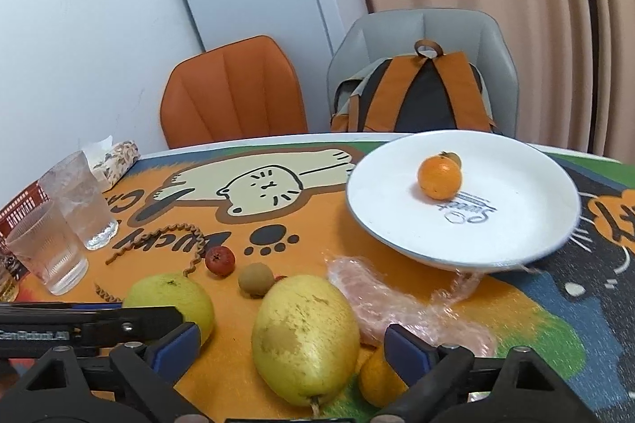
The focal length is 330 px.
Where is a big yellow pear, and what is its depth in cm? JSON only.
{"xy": [304, 336], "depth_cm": 15.9}
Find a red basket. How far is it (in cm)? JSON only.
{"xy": [31, 196], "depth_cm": 53.5}
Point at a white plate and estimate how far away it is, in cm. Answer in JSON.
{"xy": [515, 209], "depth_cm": 24.8}
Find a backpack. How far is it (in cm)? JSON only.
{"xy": [406, 94], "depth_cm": 60.3}
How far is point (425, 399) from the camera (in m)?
0.065
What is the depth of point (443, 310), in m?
0.183
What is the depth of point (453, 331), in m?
0.175
